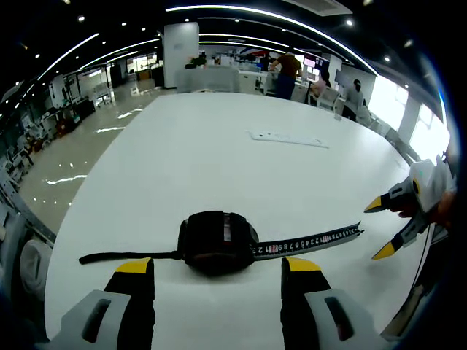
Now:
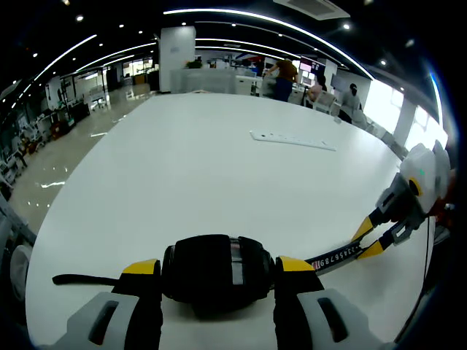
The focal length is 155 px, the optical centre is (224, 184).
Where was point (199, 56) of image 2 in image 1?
[203, 51]
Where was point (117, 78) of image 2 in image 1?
[121, 74]
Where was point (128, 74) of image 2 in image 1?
[132, 70]
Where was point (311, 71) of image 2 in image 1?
[315, 66]
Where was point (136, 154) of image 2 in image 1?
[149, 153]
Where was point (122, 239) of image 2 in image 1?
[142, 223]
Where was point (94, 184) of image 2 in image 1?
[113, 179]
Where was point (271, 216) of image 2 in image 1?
[263, 205]
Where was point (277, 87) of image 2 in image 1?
[279, 84]
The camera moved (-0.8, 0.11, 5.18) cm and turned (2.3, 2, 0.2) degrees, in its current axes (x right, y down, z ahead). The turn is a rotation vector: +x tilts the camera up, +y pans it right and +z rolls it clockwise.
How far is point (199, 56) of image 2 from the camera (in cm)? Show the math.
Same point in image 1: (203, 51)
Lens distortion: too large to triangulate
Depth by eye ≈ 407.3 cm
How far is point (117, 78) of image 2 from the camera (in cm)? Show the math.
Same point in image 1: (121, 74)
Lens distortion: too large to triangulate
Depth by eye ≈ 384.6 cm
